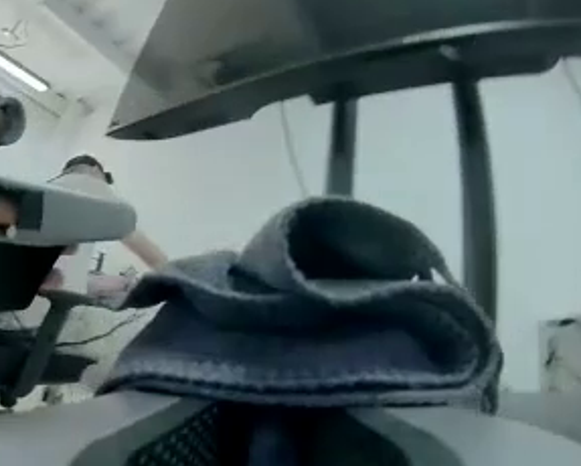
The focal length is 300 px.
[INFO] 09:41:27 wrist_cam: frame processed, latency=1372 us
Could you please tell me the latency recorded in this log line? The recorded latency is 1372 us.
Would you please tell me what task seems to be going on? Handling or folding a cloth
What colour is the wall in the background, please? White or pale grey
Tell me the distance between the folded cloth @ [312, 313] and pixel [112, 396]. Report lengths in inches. about 2.5 inches
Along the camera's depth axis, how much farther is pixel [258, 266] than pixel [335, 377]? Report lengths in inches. about 0.9 inches
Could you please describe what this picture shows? A close-up view of a folded piece of fabric in front of a gripper, with dark upright supports, a large dark panel overhead and a person in the background of a pale room.
